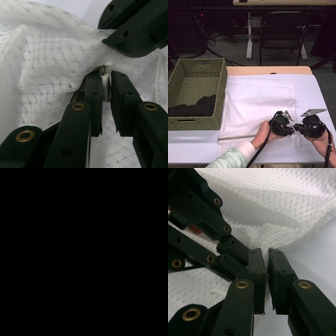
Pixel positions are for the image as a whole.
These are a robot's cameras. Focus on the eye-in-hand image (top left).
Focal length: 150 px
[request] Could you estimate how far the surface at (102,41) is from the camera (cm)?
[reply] I'd estimate 9.8 centimeters.
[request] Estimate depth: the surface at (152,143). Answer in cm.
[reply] Estimated at 4.5 centimeters.
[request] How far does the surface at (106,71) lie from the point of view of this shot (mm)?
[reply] Roughly 103 millimeters.
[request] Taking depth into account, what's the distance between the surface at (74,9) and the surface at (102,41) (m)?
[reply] Best guess: 0.090 meters.
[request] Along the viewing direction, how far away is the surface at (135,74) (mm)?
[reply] The camera is 116 millimeters from the surface at (135,74).
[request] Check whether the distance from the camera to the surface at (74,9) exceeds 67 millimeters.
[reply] Yes.
